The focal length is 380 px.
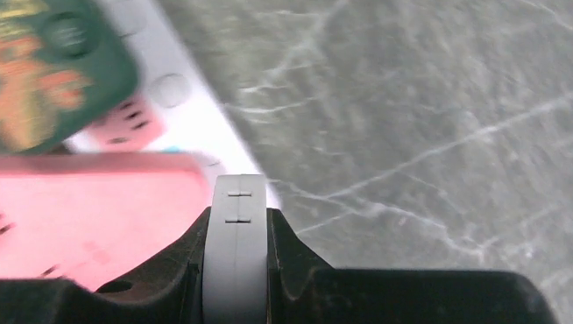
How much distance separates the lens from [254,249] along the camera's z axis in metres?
0.099

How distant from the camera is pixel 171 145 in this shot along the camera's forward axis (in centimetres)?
21.1

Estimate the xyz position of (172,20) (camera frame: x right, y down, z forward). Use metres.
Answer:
(-0.067, -0.083, 0.219)

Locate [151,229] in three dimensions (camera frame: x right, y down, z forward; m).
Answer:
(-0.069, 0.035, 0.189)

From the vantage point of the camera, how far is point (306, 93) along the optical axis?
0.866 feet

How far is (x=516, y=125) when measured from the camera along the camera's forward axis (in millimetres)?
347

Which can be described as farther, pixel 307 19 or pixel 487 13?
pixel 487 13

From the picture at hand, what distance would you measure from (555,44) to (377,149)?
183mm

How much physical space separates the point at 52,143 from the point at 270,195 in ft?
0.533

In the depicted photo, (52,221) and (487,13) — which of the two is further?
(487,13)

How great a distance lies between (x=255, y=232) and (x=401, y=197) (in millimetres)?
242

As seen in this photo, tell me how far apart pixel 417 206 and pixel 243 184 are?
245 mm

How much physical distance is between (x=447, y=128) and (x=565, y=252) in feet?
0.792

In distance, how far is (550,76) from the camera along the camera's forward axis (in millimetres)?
344

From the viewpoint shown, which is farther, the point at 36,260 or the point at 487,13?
the point at 487,13

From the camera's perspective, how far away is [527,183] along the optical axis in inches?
14.74

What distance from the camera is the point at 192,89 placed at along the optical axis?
0.718ft

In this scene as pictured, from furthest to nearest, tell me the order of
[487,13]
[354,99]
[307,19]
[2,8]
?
[487,13], [354,99], [307,19], [2,8]

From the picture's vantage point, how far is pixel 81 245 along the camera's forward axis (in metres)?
0.179

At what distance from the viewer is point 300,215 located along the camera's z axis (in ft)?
0.953

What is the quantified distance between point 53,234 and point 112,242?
1.08 inches

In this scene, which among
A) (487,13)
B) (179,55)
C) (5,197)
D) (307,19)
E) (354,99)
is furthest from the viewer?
(487,13)

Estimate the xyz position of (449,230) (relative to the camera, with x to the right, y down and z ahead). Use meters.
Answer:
(0.147, 0.063, 0.355)
